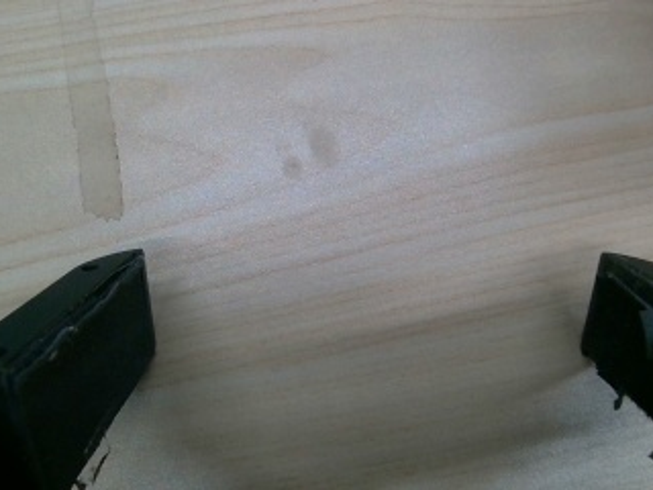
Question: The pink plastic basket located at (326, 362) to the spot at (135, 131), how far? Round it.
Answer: I don't see a pink plastic basket.

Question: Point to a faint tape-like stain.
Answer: (92, 133)

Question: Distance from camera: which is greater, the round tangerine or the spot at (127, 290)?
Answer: This photo doesn't show any round tangerine.

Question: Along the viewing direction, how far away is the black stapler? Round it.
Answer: I can't answer that: there isn't a black stapler in the photo.

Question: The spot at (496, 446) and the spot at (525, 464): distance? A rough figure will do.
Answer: ~7 millimeters

